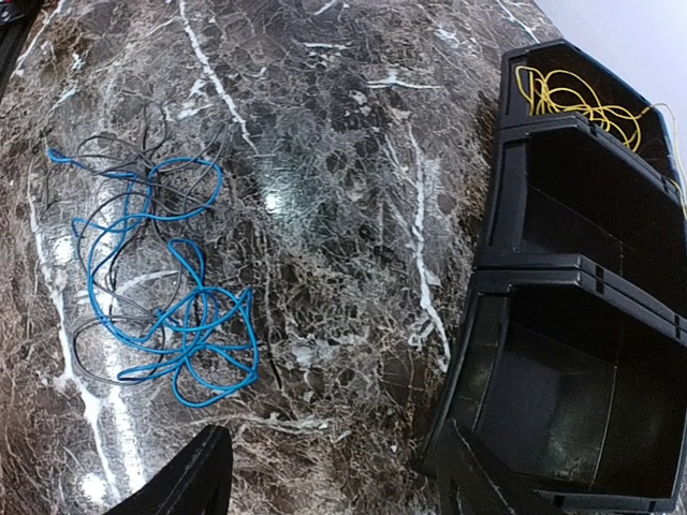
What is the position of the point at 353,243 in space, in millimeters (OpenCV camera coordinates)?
(13, -10, 233)

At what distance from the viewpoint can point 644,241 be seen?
0.250 m

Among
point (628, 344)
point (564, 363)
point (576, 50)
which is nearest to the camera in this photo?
point (628, 344)

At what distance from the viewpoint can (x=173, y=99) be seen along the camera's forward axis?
0.821 ft

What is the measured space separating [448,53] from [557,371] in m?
0.310

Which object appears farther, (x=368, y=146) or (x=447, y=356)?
(x=368, y=146)

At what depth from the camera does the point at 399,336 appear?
21.8 cm

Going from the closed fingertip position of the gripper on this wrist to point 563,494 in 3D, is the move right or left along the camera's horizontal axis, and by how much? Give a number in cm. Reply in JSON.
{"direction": "right", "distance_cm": 10.5}

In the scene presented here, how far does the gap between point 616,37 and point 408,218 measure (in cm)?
46.0

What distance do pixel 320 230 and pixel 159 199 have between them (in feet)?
0.357

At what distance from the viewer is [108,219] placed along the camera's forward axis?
21.1cm

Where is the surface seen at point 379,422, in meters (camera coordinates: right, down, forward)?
(0.027, 0.095, 0.198)

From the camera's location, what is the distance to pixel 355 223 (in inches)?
9.38

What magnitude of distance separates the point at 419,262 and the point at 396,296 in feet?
0.095

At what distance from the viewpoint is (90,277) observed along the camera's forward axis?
19.6 cm

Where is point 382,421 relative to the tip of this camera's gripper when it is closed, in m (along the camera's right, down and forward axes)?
(0.028, 0.043, 0.105)

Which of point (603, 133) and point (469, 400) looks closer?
point (469, 400)

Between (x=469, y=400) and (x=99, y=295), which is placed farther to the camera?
(x=99, y=295)

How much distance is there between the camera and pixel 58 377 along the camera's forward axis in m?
0.173

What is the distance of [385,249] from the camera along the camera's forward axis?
0.235m

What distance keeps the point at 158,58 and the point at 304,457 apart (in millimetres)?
326

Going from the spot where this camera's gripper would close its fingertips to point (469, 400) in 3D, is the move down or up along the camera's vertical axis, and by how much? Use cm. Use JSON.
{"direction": "down", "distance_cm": 2.1}

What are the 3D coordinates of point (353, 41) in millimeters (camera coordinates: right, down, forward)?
(19, -203, 303)

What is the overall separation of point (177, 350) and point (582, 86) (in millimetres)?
406

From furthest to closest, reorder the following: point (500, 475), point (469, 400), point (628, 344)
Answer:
1. point (628, 344)
2. point (469, 400)
3. point (500, 475)

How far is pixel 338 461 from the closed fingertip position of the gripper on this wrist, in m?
0.113

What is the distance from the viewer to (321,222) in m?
0.234
